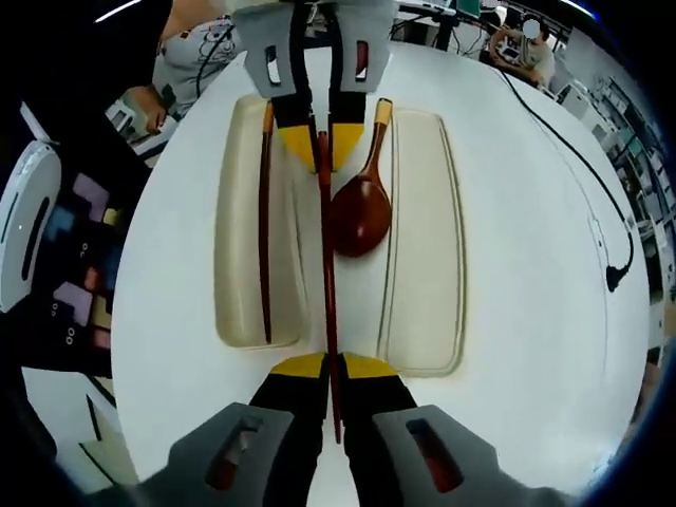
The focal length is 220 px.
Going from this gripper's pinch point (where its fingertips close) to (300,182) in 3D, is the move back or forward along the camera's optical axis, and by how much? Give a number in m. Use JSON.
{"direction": "forward", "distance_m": 0.032}

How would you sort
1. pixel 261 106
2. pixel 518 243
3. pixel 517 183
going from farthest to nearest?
1. pixel 261 106
2. pixel 517 183
3. pixel 518 243

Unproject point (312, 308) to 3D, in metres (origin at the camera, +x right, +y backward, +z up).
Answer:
(-0.014, -0.129, -0.033)

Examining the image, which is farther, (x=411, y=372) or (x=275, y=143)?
(x=275, y=143)

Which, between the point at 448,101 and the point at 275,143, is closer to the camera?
the point at 275,143

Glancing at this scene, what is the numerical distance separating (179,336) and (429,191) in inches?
8.43

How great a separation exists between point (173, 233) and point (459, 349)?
22.9cm

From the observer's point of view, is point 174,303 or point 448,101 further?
point 448,101

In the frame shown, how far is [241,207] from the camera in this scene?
0.507 ft

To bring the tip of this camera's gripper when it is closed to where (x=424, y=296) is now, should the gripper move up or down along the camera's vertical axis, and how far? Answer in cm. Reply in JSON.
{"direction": "up", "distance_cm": 2.9}

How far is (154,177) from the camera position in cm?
17.6

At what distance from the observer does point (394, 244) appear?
14.1 cm

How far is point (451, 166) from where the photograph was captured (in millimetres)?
162

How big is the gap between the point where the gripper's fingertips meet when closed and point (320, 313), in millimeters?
28

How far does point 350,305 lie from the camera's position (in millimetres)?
129

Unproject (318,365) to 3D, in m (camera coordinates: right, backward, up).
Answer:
(-0.007, -0.089, -0.049)

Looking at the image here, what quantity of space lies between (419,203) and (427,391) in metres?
0.128

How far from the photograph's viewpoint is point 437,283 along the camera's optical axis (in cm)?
13.1

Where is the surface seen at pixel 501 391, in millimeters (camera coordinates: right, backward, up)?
(118, -102, -98)

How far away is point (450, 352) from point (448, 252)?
66 mm

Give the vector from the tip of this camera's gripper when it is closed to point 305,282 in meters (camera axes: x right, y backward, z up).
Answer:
(-0.029, -0.007, 0.038)

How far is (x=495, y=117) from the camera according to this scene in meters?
0.199

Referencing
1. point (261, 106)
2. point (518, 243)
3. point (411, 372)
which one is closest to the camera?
point (411, 372)

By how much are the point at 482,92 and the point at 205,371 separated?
1.555ft

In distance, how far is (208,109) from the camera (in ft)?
0.701

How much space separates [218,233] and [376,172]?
0.415 feet

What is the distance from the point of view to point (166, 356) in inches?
4.58
